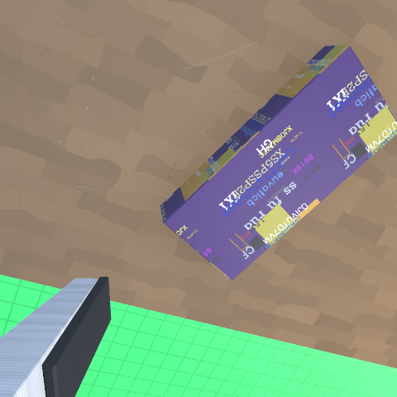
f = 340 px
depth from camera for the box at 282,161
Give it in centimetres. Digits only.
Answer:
21.9
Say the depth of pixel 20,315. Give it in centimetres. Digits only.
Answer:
26.2
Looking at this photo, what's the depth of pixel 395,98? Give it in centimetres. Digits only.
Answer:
24.9
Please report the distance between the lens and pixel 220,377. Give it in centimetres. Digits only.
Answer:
32.1
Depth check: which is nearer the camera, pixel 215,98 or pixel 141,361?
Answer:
pixel 215,98
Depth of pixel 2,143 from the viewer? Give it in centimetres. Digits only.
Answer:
21.5
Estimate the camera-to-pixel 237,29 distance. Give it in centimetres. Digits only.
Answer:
21.4
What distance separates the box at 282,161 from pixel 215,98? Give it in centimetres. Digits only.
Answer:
6.1
